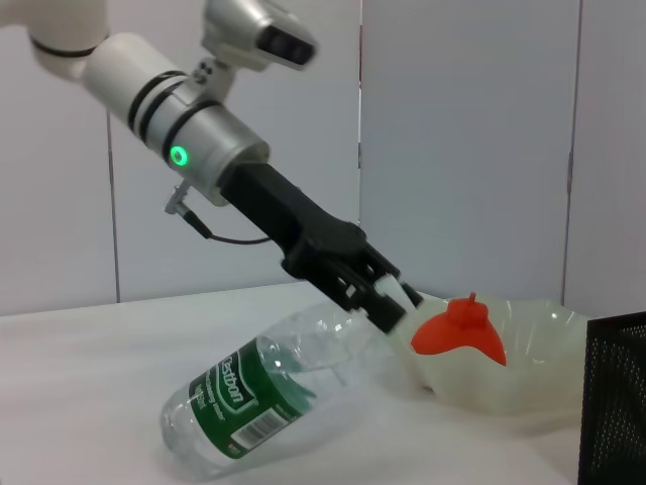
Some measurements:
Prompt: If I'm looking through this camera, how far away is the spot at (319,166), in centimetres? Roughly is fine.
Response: 101 cm.

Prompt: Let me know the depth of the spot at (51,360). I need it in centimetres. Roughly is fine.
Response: 64 cm.

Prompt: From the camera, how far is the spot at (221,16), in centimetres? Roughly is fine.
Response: 40 cm.

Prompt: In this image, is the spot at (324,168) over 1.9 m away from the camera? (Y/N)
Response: N.

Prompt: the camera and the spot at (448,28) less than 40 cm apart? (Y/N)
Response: N.

